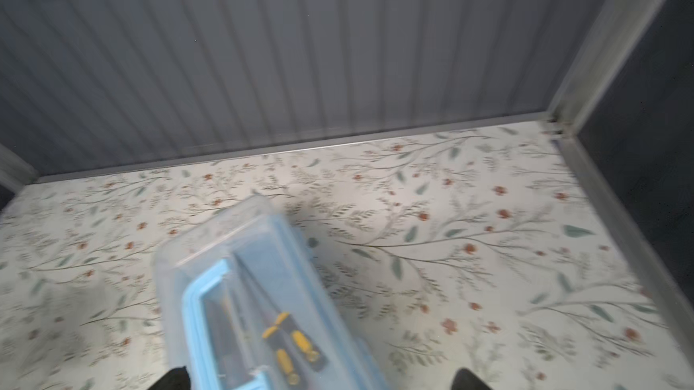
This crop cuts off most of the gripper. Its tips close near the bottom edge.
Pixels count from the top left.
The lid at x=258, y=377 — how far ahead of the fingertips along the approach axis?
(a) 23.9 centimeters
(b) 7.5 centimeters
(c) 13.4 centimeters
b
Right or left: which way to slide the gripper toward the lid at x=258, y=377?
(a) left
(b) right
a
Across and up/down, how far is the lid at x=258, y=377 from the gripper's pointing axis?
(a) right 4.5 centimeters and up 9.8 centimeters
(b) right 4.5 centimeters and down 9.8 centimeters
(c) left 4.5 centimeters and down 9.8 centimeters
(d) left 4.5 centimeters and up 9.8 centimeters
c
